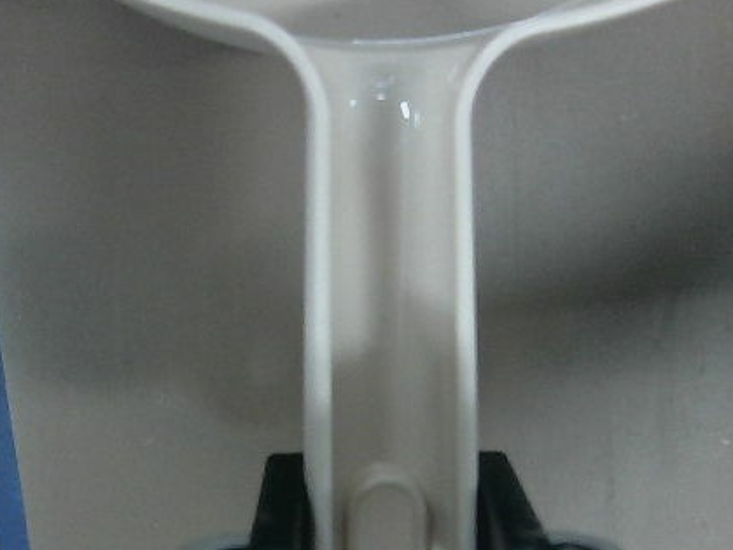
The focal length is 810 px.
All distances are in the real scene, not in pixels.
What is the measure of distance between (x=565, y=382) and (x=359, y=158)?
12.9 centimetres

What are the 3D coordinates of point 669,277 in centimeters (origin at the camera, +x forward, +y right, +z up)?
(26.1, 9.5, -0.1)

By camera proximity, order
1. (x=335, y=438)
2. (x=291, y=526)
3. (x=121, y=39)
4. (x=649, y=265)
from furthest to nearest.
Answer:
1. (x=649, y=265)
2. (x=121, y=39)
3. (x=335, y=438)
4. (x=291, y=526)

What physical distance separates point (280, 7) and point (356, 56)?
0.049m

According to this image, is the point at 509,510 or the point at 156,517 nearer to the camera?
the point at 509,510

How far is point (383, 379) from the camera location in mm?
161

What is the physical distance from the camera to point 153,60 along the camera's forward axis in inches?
9.28

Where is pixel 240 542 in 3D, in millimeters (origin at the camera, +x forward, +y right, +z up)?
(111, -18, -38)

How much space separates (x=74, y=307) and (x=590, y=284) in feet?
0.520

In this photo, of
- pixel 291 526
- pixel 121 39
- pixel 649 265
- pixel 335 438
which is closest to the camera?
pixel 291 526

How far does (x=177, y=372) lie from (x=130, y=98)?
0.268 ft

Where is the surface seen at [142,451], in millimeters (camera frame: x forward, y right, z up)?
(242, -68, -54)

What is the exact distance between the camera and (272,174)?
242 millimetres

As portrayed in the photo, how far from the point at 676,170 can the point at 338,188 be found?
5.57 inches

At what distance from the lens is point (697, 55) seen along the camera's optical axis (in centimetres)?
25.8

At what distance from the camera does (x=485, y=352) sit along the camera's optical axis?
10.02 inches

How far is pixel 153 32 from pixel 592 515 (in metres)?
0.202

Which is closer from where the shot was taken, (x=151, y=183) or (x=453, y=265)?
(x=453, y=265)

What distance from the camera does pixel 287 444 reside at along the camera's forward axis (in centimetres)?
24.9

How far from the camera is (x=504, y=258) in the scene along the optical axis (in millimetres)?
253

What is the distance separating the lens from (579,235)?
0.841 ft

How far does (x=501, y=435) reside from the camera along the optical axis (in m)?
0.257

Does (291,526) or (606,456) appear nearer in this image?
(291,526)
